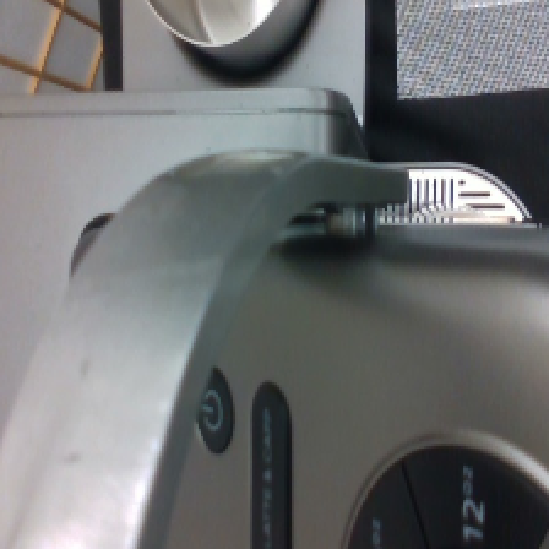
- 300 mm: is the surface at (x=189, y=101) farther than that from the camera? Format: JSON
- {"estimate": false}
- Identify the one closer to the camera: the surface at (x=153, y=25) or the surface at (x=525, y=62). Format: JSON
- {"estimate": "surface at (x=153, y=25)"}
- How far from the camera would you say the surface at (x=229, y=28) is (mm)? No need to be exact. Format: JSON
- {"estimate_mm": 389}
